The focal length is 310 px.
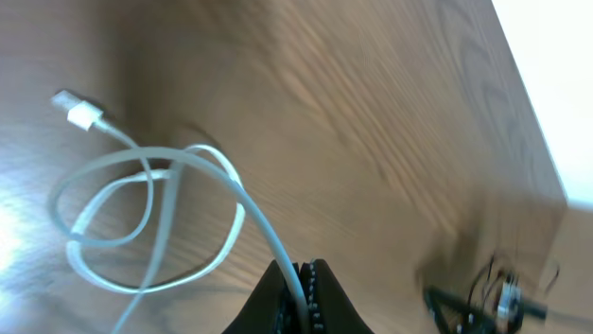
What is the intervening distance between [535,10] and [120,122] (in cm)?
56.8

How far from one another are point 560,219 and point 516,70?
0.615m

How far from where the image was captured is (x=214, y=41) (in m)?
0.245

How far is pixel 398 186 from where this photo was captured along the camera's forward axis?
0.417 m

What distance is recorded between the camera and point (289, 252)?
0.327 meters

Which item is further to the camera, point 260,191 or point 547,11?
point 547,11

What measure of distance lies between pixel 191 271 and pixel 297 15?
0.819 ft

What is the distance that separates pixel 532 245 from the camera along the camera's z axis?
799 mm

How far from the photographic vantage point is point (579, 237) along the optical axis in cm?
85.9

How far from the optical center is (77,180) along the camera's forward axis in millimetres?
208

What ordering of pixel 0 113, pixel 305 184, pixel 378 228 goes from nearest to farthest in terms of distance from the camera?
pixel 0 113
pixel 305 184
pixel 378 228

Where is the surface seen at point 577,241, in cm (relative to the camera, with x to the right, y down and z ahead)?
(80.1, 21.3, 85.9)

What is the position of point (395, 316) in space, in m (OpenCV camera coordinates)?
(0.154, 0.231, 0.470)

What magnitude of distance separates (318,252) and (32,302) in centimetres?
24.9

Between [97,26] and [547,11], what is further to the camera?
[547,11]

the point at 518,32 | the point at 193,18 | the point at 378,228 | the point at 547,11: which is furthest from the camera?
the point at 518,32

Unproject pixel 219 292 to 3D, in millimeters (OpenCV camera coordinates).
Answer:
(-72, 118, 287)

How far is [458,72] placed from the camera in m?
0.455

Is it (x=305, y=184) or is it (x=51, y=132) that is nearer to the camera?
(x=51, y=132)

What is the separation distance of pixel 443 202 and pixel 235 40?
40.7 cm

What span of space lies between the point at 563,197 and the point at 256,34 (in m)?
1.035

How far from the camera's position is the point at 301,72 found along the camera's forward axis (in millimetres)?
297

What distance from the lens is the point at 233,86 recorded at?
0.260 m
